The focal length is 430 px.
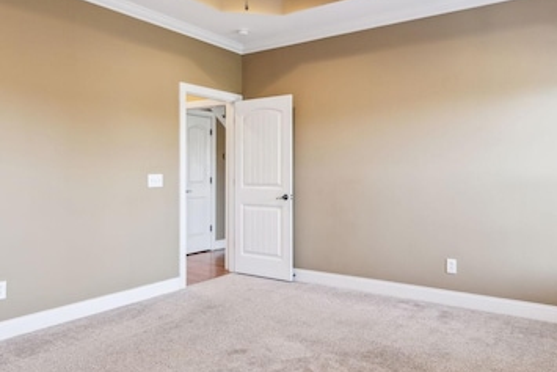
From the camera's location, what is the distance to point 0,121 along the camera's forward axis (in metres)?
3.23

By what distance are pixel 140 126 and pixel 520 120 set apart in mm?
3456

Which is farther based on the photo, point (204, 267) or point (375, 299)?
point (204, 267)

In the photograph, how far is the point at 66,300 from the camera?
367 cm

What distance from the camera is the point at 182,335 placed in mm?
3322

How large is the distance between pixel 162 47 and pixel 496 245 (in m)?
3.71

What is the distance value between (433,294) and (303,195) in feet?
5.64

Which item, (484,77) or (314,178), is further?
(314,178)

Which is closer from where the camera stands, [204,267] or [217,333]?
[217,333]

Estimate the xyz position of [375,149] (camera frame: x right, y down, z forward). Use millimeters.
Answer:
(1003, -376, 4402)

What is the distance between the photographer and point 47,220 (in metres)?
3.53

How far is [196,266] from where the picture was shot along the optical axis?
5.82 meters

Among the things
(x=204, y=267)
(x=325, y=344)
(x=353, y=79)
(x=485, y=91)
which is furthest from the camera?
(x=204, y=267)

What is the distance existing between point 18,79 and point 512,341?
4.16 metres

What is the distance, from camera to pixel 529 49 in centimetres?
355

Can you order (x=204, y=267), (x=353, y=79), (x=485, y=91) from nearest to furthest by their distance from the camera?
1. (x=485, y=91)
2. (x=353, y=79)
3. (x=204, y=267)

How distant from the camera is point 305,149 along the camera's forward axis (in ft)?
16.1

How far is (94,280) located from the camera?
12.7ft

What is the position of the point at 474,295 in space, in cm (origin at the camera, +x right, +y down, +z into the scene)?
(176, 98, 386)

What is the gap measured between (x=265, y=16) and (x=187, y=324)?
298 centimetres

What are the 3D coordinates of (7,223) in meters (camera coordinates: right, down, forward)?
(-2.02, 0.28, 3.28)

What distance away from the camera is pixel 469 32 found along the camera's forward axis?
3836 mm

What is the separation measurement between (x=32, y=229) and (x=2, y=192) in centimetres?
37
